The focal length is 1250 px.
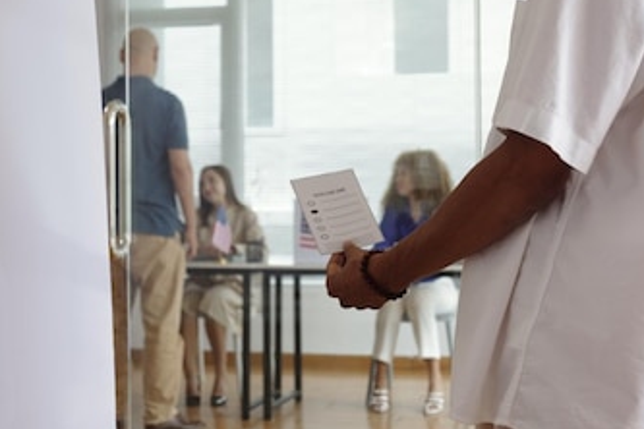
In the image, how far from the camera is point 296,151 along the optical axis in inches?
250

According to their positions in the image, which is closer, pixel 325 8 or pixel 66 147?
pixel 66 147

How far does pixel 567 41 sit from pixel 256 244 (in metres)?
4.97

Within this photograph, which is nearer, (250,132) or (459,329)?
(459,329)

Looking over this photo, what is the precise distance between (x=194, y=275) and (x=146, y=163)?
0.89 meters

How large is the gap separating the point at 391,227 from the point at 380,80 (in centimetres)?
73

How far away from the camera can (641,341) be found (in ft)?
3.89

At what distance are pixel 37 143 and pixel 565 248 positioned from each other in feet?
1.80

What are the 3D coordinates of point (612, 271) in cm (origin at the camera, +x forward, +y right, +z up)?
(119, 28, -5)

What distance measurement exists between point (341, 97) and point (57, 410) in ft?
17.3

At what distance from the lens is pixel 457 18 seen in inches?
220

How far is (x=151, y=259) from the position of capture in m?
5.09

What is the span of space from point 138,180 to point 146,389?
92 centimetres

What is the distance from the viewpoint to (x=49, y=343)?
2.99 ft

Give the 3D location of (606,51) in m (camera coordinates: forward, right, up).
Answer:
(1.17, 0.27, 0.15)

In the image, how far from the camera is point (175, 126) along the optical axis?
16.8ft

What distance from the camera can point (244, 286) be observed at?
19.4 feet

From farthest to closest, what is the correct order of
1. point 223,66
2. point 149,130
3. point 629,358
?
point 223,66
point 149,130
point 629,358

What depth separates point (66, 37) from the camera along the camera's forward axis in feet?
3.17

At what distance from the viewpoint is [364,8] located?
6106 millimetres

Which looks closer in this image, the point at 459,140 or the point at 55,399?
the point at 55,399

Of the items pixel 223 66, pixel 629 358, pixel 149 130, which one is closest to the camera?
pixel 629 358

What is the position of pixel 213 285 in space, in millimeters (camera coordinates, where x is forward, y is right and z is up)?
(5906, -512, -333)
